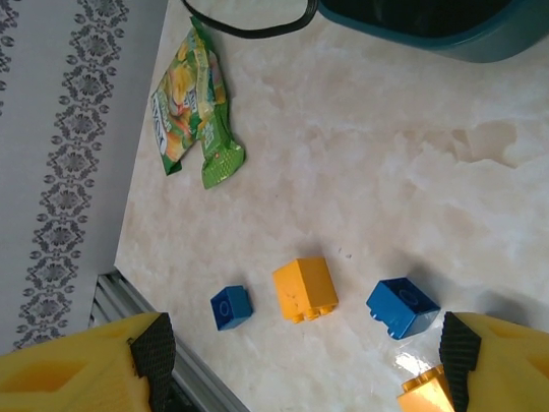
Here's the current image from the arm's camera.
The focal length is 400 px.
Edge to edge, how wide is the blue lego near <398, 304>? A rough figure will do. 0.04 m.
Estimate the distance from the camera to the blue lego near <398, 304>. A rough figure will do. 0.24 m.
